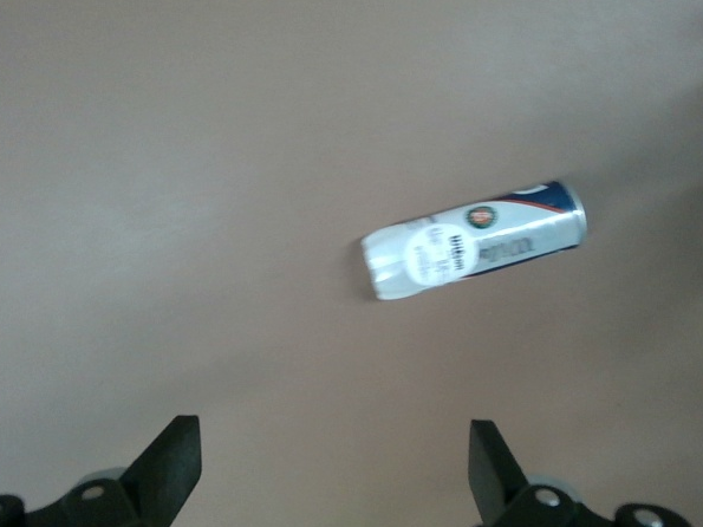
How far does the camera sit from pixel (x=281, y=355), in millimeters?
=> 541mm
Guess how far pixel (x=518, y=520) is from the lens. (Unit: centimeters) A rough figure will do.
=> 10cm
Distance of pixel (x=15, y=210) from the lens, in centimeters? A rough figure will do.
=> 51cm
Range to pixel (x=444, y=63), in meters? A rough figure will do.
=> 0.48m
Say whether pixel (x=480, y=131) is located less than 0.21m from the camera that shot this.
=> nope
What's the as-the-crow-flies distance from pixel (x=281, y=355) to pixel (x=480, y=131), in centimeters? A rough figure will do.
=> 34cm
